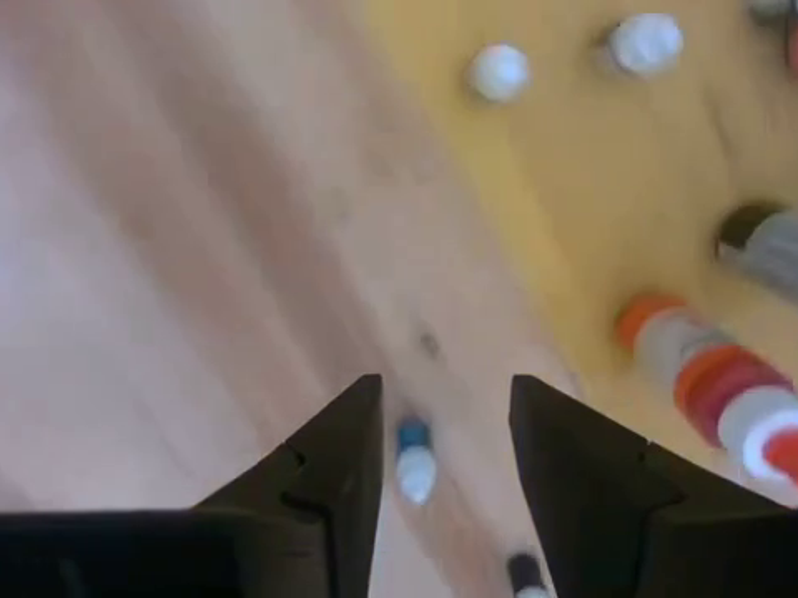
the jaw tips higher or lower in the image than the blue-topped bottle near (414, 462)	higher
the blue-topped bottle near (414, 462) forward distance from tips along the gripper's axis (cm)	11.4
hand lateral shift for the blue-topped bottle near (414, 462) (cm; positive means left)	0.2
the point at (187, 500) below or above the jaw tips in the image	below
